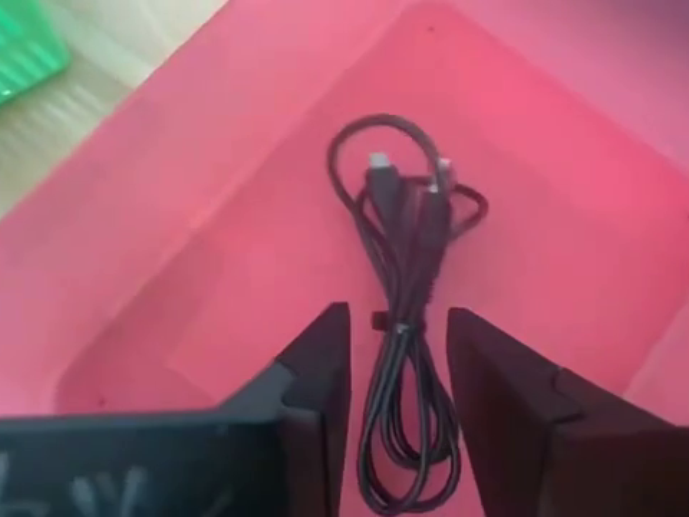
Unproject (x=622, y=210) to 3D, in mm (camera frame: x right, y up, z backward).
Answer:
(111, 19, -181)

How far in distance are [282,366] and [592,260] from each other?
0.489ft

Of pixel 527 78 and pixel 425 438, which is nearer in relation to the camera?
pixel 425 438

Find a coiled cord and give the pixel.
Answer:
[401, 287]

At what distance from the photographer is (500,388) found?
0.242 feet

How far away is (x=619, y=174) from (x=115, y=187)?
0.204 metres

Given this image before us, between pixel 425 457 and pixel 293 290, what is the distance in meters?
0.074

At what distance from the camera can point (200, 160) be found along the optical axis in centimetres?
19.2

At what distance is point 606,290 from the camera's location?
0.567 feet

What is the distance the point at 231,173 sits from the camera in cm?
19.0

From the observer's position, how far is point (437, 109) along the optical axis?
0.194 metres

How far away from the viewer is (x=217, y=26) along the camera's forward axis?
0.207 m

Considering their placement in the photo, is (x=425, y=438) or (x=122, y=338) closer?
(x=425, y=438)

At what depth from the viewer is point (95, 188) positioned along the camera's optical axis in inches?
7.50

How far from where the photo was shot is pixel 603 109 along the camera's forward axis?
187 mm

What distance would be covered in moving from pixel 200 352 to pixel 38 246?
0.078 metres

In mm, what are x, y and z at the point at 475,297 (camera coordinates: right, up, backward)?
(50, -15, -175)

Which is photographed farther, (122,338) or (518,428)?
(122,338)
